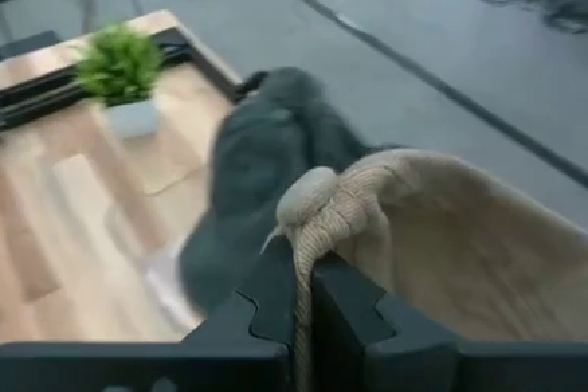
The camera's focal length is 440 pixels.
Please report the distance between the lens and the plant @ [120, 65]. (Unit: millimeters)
525
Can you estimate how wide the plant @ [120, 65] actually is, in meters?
0.092
